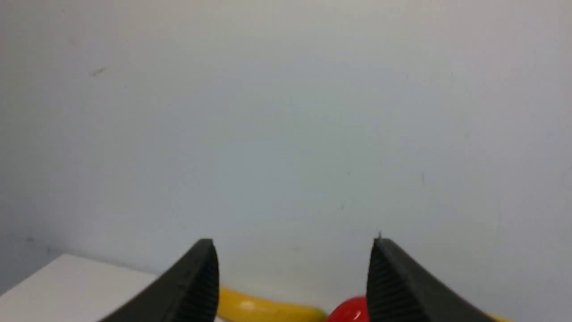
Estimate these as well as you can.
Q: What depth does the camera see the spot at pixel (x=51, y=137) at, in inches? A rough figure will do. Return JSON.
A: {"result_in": 22}
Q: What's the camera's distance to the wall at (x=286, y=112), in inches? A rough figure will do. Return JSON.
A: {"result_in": 21}
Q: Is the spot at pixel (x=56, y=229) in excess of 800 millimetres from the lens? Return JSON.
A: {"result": false}
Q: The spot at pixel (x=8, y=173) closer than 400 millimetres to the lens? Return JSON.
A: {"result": false}
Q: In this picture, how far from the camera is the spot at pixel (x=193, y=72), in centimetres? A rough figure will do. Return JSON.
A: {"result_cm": 54}
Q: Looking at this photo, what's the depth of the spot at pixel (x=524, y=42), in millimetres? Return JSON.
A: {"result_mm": 501}
